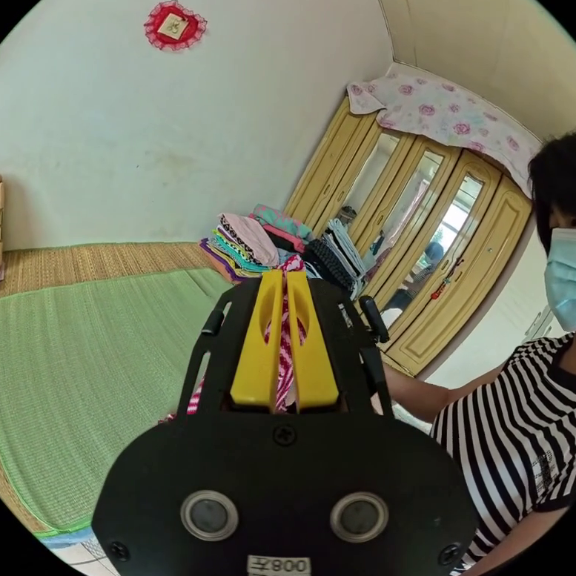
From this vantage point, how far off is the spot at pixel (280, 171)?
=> Estimated at 1.42m.
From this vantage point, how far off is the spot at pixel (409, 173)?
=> Estimated at 1.23m.
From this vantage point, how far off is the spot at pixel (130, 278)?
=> Estimated at 0.70m.
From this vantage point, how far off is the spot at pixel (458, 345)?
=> Estimated at 1.16m.
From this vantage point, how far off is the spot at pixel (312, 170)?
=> Estimated at 1.54m.
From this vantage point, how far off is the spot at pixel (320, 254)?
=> Estimated at 1.28m.
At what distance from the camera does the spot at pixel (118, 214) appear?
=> 0.74m, roughly.
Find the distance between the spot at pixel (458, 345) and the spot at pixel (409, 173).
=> It comes to 1.28m.
